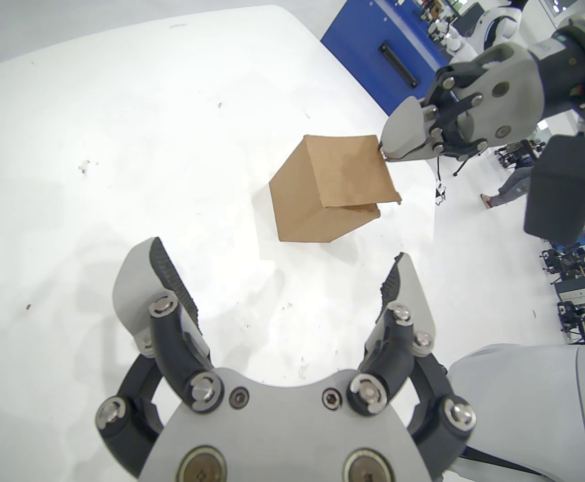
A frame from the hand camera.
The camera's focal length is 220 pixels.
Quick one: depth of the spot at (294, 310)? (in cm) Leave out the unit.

23.1

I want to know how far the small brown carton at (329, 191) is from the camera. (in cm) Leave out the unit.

19.2

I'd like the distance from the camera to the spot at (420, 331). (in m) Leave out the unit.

0.078

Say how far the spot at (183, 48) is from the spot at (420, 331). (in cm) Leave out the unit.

40.5

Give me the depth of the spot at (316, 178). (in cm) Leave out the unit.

19.4

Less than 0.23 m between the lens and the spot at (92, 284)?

Yes

